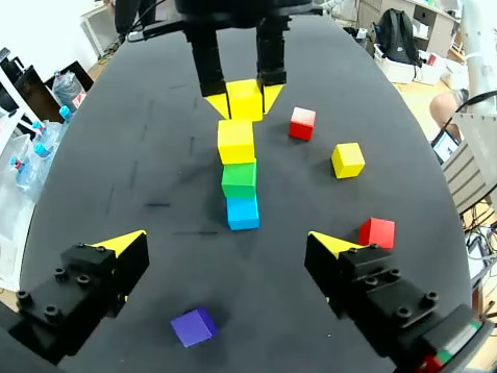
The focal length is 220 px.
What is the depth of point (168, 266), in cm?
21.1
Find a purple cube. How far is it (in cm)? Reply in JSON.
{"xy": [196, 327], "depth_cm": 14.7}
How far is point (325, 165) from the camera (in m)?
0.255
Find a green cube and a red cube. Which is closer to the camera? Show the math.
Green cube: at (240, 176), depth ≈ 19.5 cm
Red cube: at (302, 123), depth ≈ 26.0 cm
Comparison: 19.5 < 26.0
Closer to the camera: green cube
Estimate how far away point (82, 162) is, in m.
0.321
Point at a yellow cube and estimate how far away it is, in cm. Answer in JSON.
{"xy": [348, 163], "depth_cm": 21.8}
